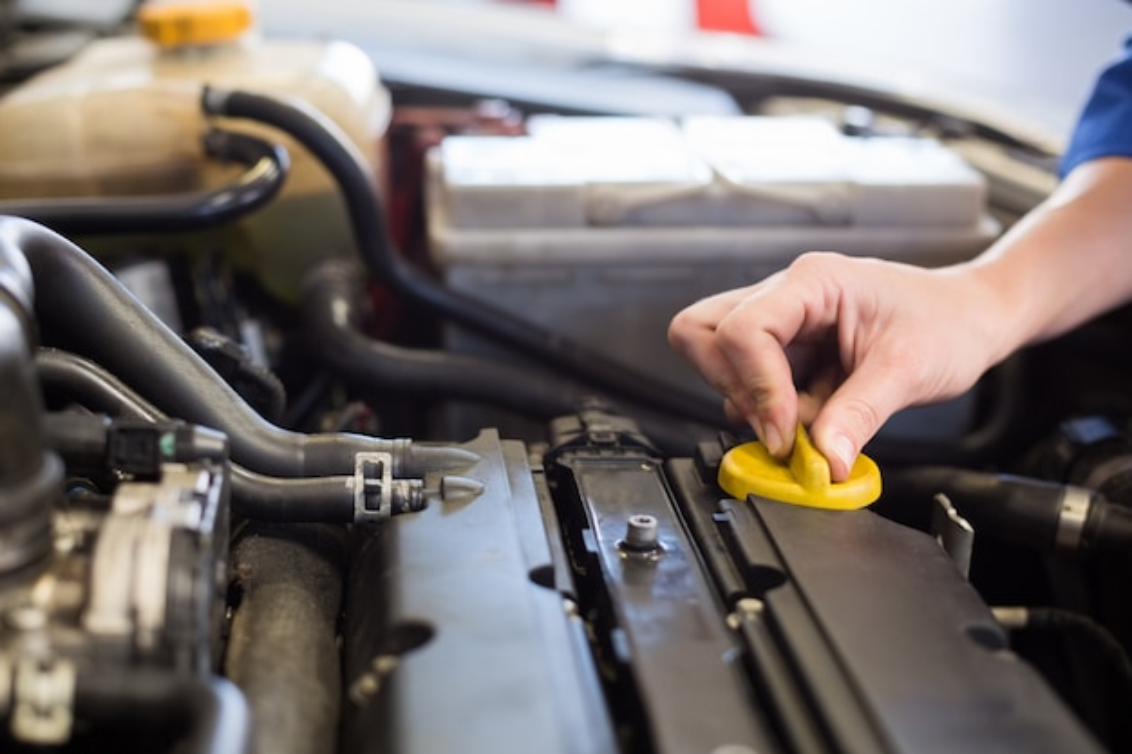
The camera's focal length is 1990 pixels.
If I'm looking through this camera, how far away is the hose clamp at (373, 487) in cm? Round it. 69
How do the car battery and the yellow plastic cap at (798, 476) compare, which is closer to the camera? yellow plastic cap
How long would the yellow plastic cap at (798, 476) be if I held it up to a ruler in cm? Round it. 6
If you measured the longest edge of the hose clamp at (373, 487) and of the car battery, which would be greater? car battery
